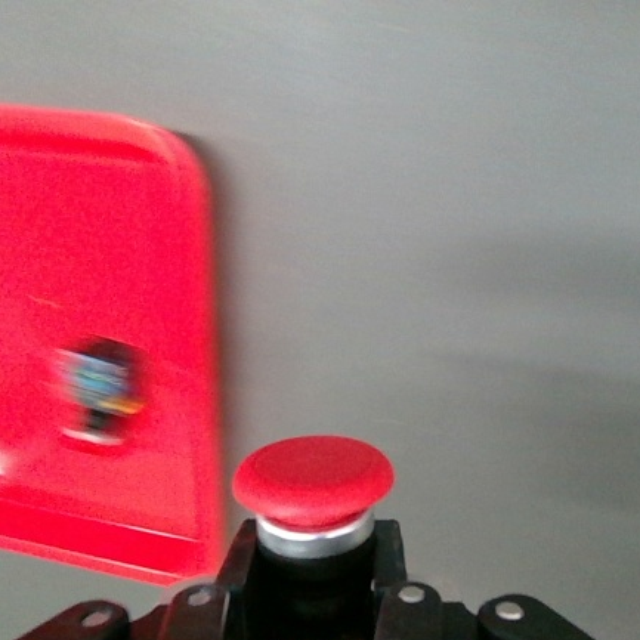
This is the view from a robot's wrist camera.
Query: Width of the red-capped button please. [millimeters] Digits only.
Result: 38
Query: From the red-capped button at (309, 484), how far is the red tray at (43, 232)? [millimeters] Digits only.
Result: 320
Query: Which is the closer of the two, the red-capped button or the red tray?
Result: red-capped button
